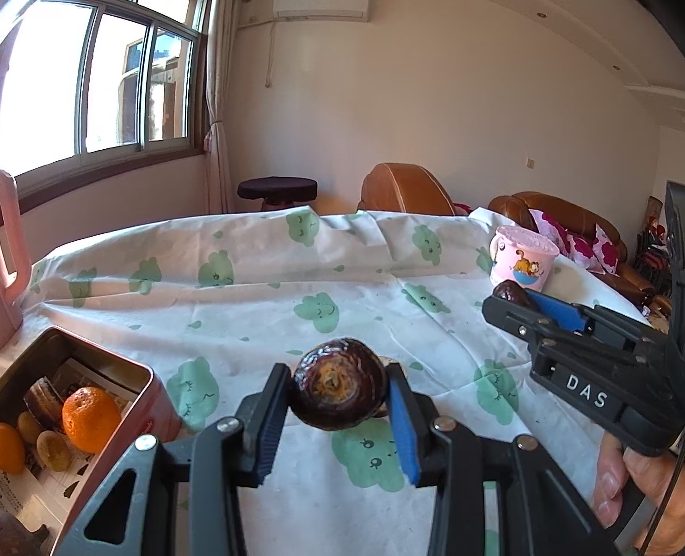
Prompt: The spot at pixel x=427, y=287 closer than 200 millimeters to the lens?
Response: nope

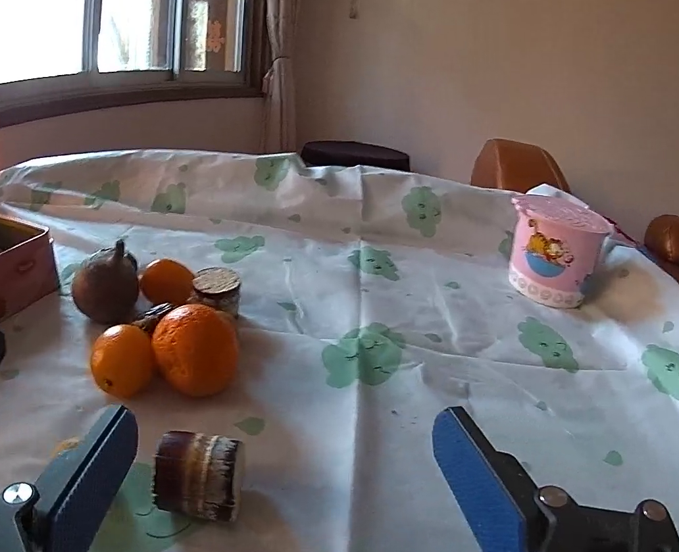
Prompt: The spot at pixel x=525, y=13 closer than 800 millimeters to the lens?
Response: nope

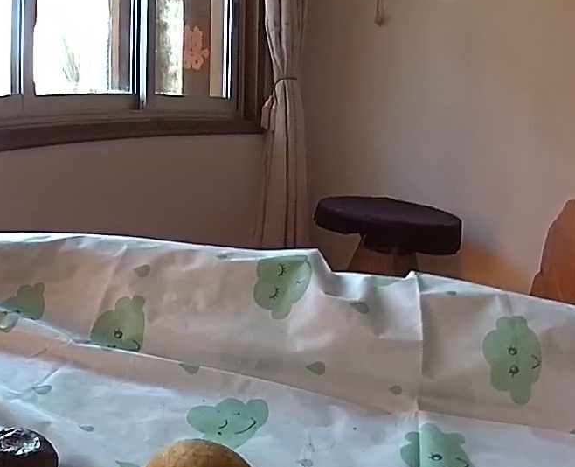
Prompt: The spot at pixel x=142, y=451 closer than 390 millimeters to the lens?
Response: yep

